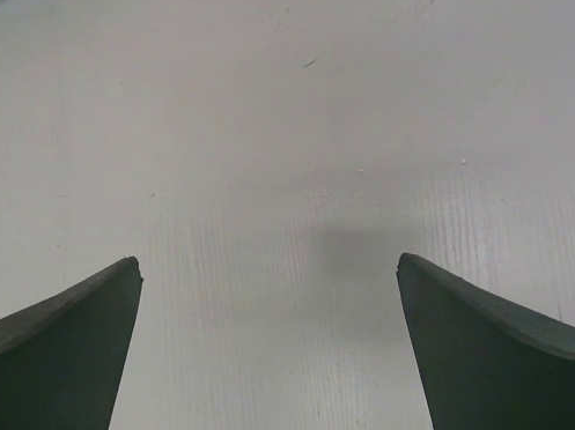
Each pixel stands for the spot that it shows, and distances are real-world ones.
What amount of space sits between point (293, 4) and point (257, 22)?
0.03m

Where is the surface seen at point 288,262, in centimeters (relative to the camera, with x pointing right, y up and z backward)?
(0.1, -3.5, -33.3)

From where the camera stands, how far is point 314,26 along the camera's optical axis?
0.34m

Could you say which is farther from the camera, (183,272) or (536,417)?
(183,272)

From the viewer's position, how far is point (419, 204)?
0.32m

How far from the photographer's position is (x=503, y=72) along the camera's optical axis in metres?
0.31

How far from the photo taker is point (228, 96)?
34.9cm

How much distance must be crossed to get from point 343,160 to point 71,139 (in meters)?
0.23

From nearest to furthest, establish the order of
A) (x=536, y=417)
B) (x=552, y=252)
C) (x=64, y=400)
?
(x=536, y=417), (x=64, y=400), (x=552, y=252)

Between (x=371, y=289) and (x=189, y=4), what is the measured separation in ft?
0.87

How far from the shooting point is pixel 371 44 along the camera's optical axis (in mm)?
329

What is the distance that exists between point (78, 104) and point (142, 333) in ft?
0.66

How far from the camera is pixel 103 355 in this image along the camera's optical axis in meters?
0.12

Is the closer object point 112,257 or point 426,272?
point 426,272

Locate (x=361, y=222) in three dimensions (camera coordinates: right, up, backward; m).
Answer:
(0.052, -0.005, -0.324)

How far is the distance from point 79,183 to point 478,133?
313 mm

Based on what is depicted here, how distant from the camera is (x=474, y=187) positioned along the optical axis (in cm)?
31.0

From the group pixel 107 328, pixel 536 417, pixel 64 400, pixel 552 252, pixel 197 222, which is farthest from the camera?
pixel 197 222

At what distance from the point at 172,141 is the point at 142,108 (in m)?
0.04

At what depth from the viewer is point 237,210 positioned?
34.3 centimetres

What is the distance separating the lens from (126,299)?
13.6 centimetres

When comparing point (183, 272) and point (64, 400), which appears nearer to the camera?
point (64, 400)

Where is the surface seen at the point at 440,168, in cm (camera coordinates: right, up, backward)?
(10.5, 3.2, -31.5)
